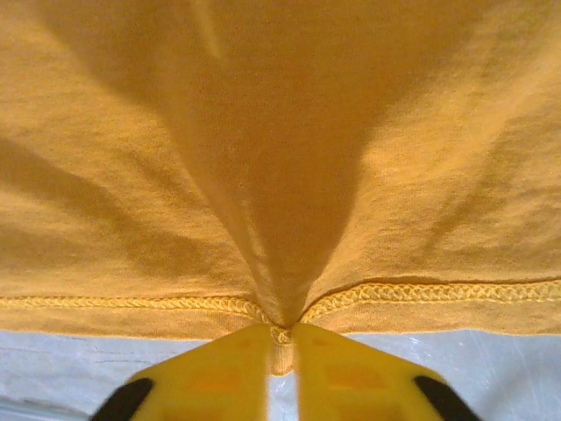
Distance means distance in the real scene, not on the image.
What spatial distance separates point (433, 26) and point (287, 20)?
3.1cm

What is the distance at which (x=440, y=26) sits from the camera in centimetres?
7.3

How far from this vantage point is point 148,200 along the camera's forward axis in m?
0.101

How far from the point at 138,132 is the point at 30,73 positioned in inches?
1.12

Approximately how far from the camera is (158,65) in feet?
0.275

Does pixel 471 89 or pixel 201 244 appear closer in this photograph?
pixel 471 89

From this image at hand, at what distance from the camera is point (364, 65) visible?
7.7 cm

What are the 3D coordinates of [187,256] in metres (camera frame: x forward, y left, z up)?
(0.108, 0.028, -0.014)

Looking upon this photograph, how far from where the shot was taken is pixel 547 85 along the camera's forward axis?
8.0 centimetres

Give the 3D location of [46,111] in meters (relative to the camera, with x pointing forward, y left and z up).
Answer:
(0.091, 0.061, 0.027)

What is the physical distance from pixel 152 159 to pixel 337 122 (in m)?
0.051

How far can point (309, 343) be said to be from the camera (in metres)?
0.087

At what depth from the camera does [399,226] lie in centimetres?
9.9

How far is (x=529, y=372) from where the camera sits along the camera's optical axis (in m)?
0.113

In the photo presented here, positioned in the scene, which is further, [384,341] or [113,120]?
[384,341]

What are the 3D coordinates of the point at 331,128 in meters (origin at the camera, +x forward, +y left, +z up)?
(0.086, -0.014, 0.021)

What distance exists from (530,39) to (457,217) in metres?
0.045

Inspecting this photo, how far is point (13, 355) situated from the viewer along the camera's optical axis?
13.2 cm

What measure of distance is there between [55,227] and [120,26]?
2.52 inches

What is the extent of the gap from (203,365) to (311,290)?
0.042 metres
